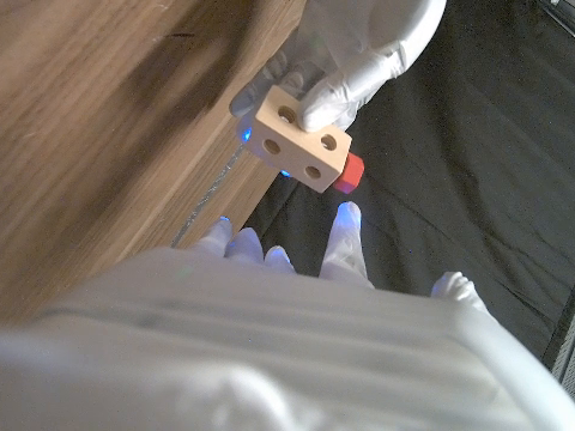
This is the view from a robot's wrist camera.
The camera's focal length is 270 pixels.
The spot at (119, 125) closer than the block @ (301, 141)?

no

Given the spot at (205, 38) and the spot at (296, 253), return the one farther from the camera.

spot at (296, 253)

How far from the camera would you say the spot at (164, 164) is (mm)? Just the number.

272

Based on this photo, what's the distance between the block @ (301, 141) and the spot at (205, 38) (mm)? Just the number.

126

